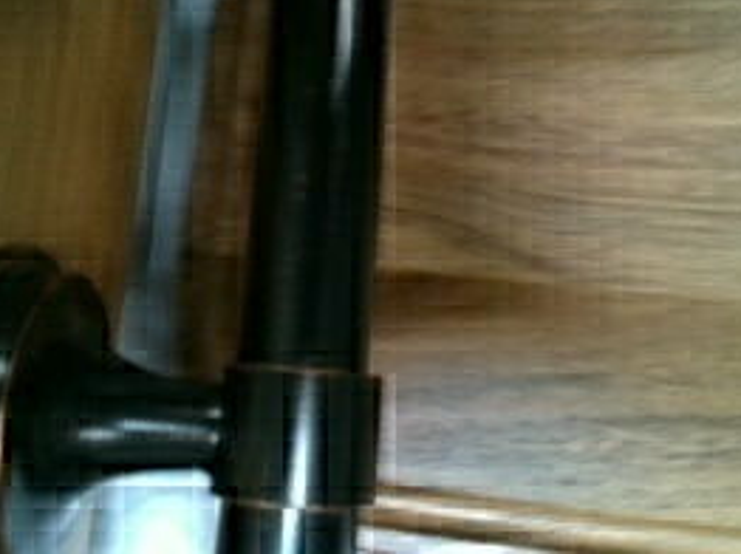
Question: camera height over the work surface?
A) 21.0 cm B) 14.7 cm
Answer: A)

